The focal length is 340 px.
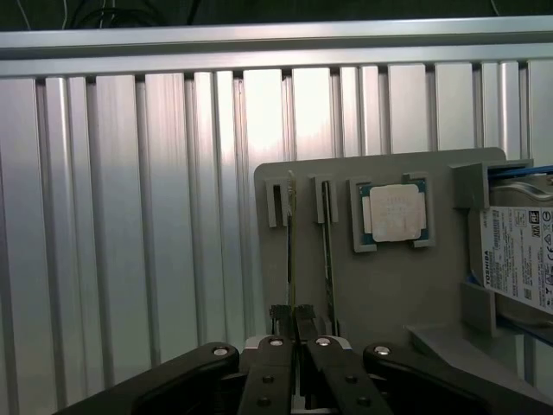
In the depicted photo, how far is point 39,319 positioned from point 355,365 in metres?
0.290

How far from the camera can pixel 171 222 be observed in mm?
278

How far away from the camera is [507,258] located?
223 millimetres

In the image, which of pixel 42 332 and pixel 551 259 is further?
pixel 42 332

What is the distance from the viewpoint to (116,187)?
0.277 m

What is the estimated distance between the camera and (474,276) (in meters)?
0.261

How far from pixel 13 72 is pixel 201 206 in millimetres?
185

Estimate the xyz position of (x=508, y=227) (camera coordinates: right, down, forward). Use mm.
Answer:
(152, 10, 220)

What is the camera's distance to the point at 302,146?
0.278 m

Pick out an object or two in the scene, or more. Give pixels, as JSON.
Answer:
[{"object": "ram", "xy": [292, 246]}]

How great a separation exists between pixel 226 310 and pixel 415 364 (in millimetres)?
209

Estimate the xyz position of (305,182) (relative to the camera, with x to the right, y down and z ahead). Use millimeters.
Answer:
(23, -23, 268)

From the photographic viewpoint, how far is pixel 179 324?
279mm

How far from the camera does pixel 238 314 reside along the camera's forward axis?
0.280m

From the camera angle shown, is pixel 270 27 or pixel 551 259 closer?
pixel 551 259

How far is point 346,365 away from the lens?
0.291 feet

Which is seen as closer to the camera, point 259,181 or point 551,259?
point 551,259

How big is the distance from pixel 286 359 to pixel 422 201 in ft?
0.678
